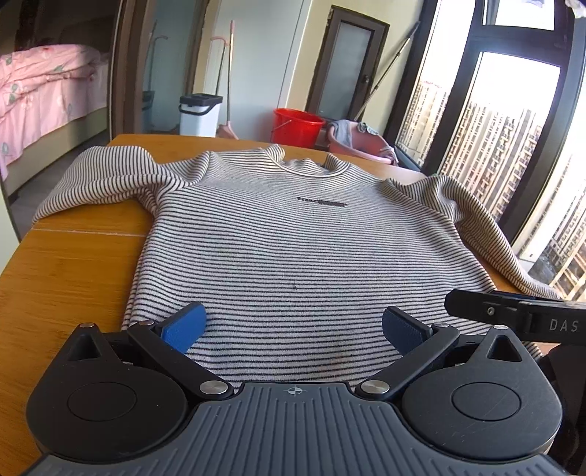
**Question:** distance from camera to the wooden table near column 66, row 278 (cm)?
**Answer:** About 14.3 centimetres.

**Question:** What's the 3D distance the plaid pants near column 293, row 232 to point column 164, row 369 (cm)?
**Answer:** I don't see any plaid pants in this image.

**Question:** Where in the image can you see a white bin?
**Answer:** column 199, row 113

**Question:** Quick one: depth of the black-and-white striped long-sleeve sweater near column 293, row 238 (cm)?
**Answer:** About 22.9 centimetres from the camera.

**Question:** What's the depth of point column 484, row 279 in this frame (cm)?
**Answer:** Approximately 24.2 centimetres.

**Question:** Locate a red bucket and estimate the distance from the camera (cm).
**Answer:** column 296, row 126, 158.2 centimetres

